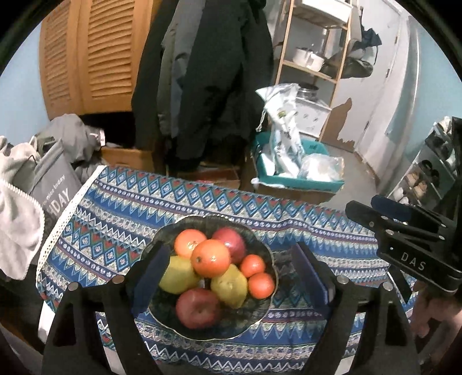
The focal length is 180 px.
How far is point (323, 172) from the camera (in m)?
0.611
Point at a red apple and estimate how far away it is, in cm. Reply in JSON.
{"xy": [198, 306], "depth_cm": 21.7}
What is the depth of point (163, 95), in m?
0.473
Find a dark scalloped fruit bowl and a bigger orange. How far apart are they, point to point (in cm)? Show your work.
Dark scalloped fruit bowl: pixel (234, 322), depth ≈ 25.5 cm
Bigger orange: pixel (210, 259), depth ≈ 24.2 cm
Difference across the image ≈ 13.8 cm
Depth difference = 25.5 - 24.2 = 1.3 cm
Total distance = √(difference across the image² + depth difference²) = √(13.8² + 1.3²) = 13.9 cm
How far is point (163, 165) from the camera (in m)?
0.871
